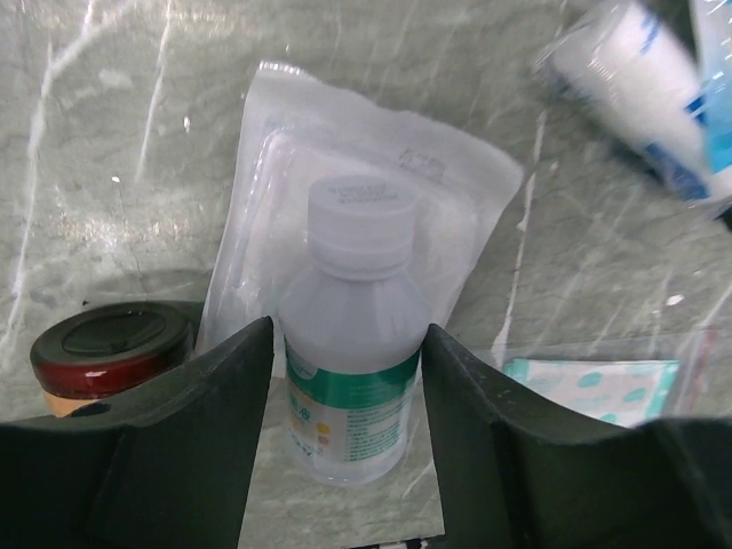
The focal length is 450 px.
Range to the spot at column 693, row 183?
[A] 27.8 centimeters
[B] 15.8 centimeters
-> [B] 15.8 centimeters
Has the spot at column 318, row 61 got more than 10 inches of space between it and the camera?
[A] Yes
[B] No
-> [B] No
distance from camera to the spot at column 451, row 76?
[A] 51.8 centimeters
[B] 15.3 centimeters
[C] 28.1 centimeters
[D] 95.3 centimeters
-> [B] 15.3 centimeters
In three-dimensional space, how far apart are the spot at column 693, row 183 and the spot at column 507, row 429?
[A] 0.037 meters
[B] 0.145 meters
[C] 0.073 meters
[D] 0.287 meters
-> [B] 0.145 meters
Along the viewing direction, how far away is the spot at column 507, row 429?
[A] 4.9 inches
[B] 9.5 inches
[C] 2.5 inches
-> [C] 2.5 inches
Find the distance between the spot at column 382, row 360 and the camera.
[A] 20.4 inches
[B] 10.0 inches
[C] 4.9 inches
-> [C] 4.9 inches
